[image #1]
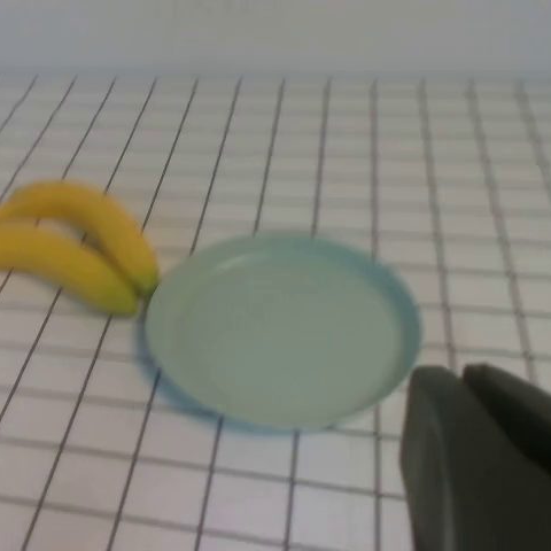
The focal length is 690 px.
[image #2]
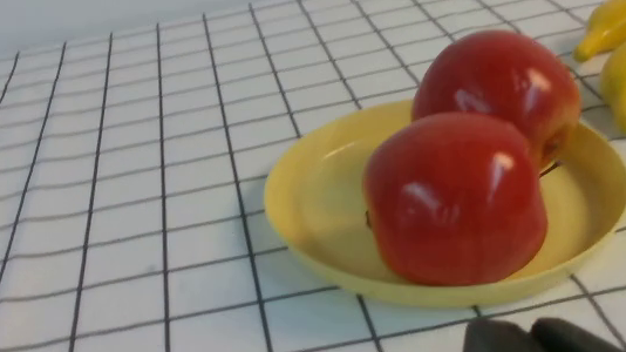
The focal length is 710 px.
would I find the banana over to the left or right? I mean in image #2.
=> right
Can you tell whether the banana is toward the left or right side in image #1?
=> left
